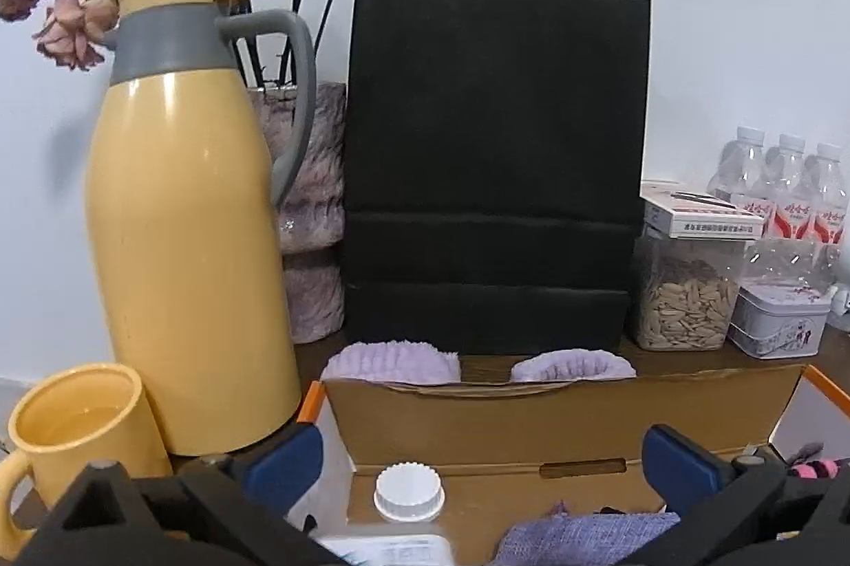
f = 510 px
to get centred horizontally in the frame, the purple cloth at [592, 542] needs to go left.
Carrying the purple cloth at [592, 542] to the translucent bottle at [829, 188] means a horizontal move to the right in the frame.
From the camera's view, relative to the white cap at [408, 490], the purple cloth at [592, 542] is on the right.
the depth move for the translucent bottle at [829, 188] to reach the purple cloth at [592, 542], relative to the camera, is closer
The way the white cap at [408, 490] must go, vertically in the frame, to land at the translucent bottle at [829, 188] is up.
